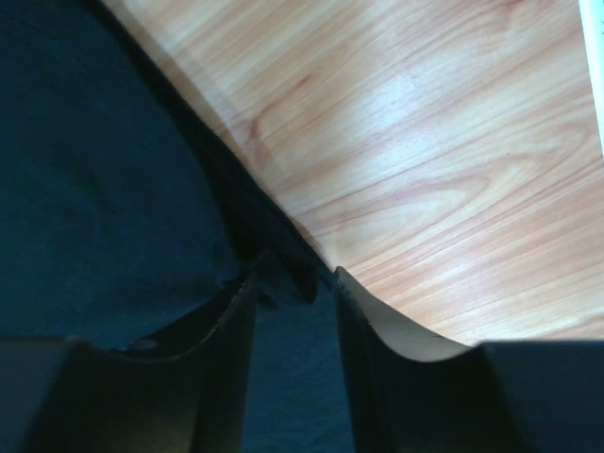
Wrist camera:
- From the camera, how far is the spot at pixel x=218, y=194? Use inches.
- I'd say 5.3 inches.
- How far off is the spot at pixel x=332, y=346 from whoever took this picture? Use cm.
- It's 18.4 centimeters away.
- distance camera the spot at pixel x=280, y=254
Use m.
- It's about 0.149 meters away.
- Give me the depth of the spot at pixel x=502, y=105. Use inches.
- Somewhere near 4.7 inches.
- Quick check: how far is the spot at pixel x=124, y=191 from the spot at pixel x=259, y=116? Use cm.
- Estimated: 5.7 centimeters.
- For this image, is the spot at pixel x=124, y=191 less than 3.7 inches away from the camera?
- No
